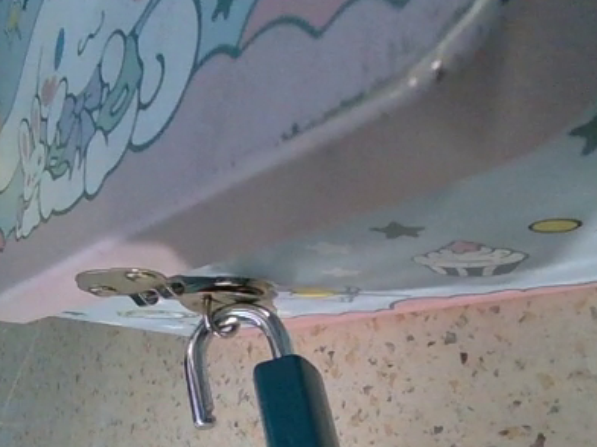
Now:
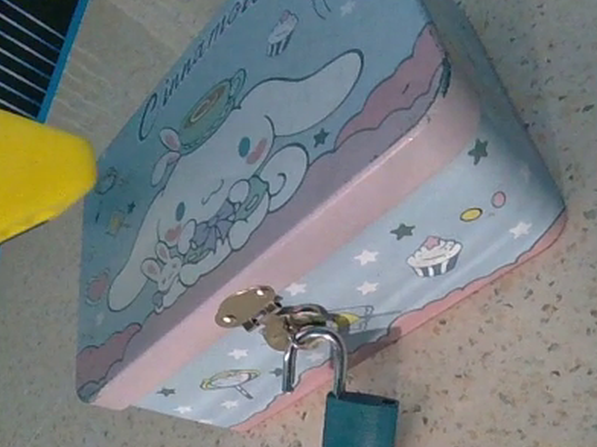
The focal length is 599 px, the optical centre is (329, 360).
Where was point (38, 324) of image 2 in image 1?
hidden
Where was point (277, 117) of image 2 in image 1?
out of view
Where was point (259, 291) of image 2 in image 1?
moved
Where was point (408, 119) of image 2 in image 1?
moved
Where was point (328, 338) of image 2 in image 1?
moved
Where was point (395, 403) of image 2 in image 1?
moved
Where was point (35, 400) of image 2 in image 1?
[15, 339]
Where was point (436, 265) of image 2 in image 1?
moved
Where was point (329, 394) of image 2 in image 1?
moved
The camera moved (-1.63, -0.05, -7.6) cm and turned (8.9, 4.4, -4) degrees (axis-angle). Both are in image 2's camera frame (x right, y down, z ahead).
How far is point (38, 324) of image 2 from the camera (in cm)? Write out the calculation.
Match in image 1: hidden, so can't triangulate
Depth by eye ≈ 49.5 cm
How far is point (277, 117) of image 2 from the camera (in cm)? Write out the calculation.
Match in image 1: out of view, so can't triangulate
Depth by eye ≈ 17.9 cm
